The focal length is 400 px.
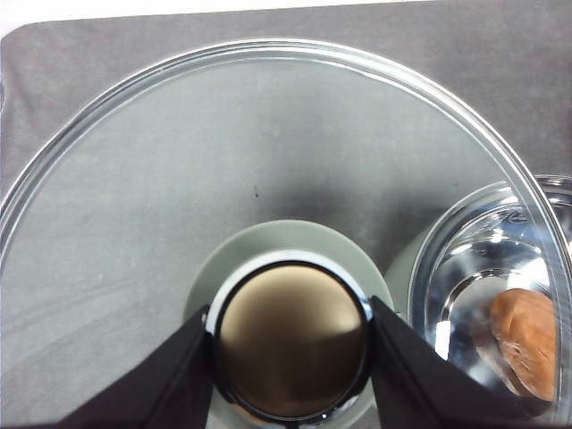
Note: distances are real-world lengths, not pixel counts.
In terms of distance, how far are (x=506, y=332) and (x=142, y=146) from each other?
44.1cm

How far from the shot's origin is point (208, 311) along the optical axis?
0.379ft

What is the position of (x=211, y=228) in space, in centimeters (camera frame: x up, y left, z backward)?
(-1.7, 9.8, -46.2)

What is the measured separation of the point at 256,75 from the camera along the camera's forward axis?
549 millimetres

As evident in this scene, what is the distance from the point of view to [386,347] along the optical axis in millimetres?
100

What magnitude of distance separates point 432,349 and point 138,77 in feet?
0.483

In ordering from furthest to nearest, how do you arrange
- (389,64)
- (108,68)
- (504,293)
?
(108,68)
(504,293)
(389,64)

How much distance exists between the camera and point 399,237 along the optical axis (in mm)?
454

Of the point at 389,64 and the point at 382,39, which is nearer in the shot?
the point at 389,64

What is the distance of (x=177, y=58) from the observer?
167 millimetres

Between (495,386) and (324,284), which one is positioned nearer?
(324,284)

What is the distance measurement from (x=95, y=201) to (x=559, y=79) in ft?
1.983

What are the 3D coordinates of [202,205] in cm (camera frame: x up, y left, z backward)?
(1.0, 11.1, -47.4)

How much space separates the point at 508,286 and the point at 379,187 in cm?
17.0

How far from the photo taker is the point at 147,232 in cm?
46.1

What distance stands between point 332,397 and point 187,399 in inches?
1.40

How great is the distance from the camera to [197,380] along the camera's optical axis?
0.330 ft

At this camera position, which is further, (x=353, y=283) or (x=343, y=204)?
(x=343, y=204)

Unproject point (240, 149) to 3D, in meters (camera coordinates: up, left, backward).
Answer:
(0.080, 0.070, -0.503)

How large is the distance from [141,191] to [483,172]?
0.405m

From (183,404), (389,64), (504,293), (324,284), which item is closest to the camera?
(183,404)

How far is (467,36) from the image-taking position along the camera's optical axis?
565 mm

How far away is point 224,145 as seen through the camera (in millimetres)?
506
